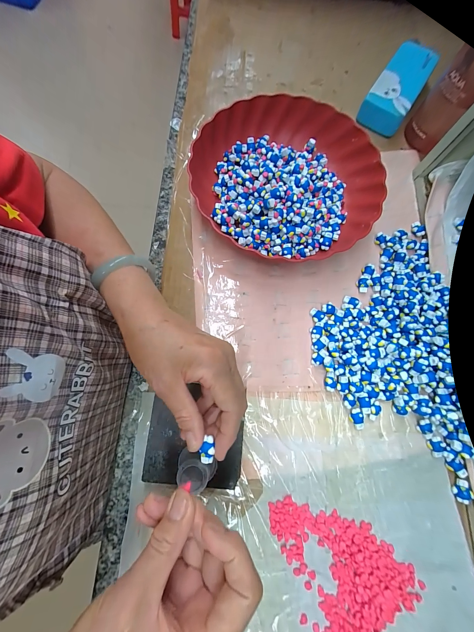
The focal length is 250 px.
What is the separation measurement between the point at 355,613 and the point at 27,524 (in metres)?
0.302

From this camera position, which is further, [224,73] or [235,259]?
[224,73]

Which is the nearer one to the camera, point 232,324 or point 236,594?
point 236,594

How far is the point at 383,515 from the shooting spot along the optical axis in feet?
0.863

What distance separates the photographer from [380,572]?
24.2cm

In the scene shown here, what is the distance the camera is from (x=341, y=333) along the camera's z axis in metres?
0.298

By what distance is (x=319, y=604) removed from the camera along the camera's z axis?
24.0cm

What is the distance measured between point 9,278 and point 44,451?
0.122 metres

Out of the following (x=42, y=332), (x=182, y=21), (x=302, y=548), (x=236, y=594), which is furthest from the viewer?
(x=182, y=21)

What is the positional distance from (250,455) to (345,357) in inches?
6.00

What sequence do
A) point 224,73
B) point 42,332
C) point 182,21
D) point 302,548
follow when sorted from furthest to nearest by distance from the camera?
point 182,21 → point 224,73 → point 302,548 → point 42,332

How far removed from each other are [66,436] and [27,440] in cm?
2.9

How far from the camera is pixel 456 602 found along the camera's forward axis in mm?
248

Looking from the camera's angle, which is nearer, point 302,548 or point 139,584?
point 139,584

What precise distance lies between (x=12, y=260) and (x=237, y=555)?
22.9 centimetres

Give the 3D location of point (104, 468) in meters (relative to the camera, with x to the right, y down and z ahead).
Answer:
(-0.135, 0.155, 0.250)

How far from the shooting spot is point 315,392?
290 millimetres

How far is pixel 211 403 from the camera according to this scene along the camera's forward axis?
226 mm

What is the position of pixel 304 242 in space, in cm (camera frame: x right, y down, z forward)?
(8.7, -9.4, 31.7)

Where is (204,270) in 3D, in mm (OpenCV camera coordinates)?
(-42, -60, 323)

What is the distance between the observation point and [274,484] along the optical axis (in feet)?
0.862

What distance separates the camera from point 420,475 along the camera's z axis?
0.902 ft

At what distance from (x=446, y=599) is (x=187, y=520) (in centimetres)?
30.3
